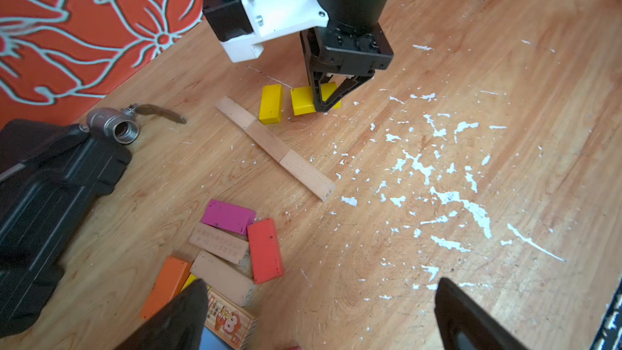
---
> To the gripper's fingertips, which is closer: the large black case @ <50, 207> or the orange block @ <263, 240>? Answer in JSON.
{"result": "orange block"}
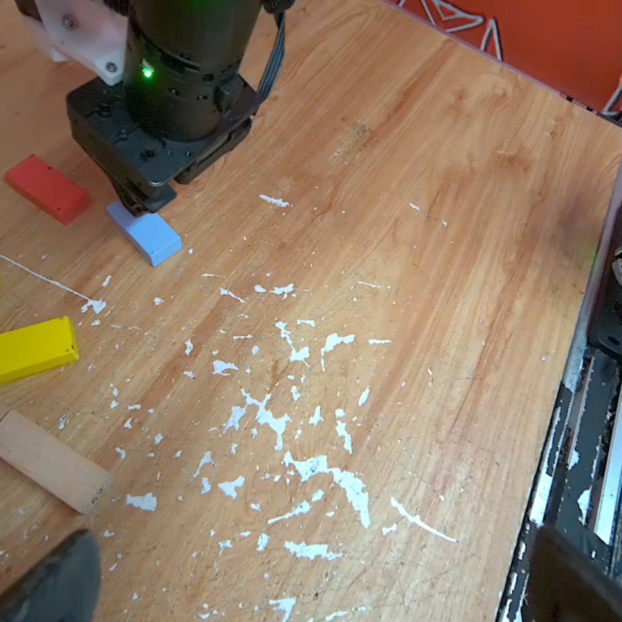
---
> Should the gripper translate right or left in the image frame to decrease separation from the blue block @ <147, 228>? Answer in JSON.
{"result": "left"}
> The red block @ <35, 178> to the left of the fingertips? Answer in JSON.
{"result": true}
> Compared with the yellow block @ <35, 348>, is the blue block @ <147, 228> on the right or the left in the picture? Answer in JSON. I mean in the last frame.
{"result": "right"}
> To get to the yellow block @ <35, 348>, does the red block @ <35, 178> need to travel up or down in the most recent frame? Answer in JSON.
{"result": "down"}
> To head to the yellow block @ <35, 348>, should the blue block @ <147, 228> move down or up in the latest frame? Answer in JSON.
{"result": "down"}
